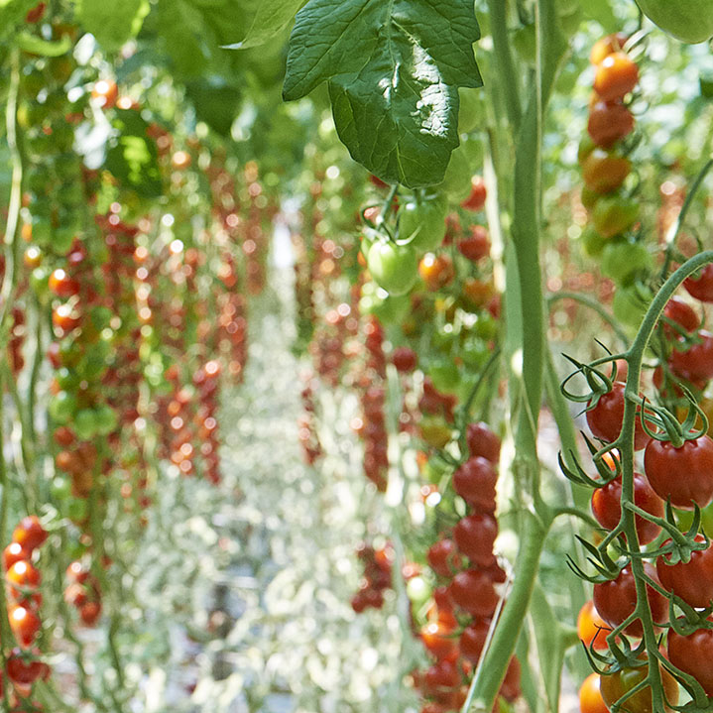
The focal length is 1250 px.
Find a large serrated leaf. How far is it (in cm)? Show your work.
Position in the image: (398, 115)
Opposite edges: (389, 33), (421, 185)
Size in the image = √((421 − 389)² + (185 − 33)²) = 155 px
Real size ≈ 7.0 cm
Distance from the camera = focal length × real size / size in the image = 1250 × 7.0 / 155 = 56.5 cm
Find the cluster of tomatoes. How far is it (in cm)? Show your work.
Position in the image: (611, 166)
Opposite edges: (609, 36), (620, 284)
Size in the image = √((620 − 609)² + (284 − 36)²) = 248 px
Real size ≈ 16.5 cm
Distance from the camera = focal length × real size / size in the image = 1250 × 16.5 / 248 = 83.2 cm
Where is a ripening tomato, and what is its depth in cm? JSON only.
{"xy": [696, 575], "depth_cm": 53.9}
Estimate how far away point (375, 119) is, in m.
0.563
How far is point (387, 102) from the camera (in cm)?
56.2
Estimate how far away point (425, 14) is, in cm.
56.6
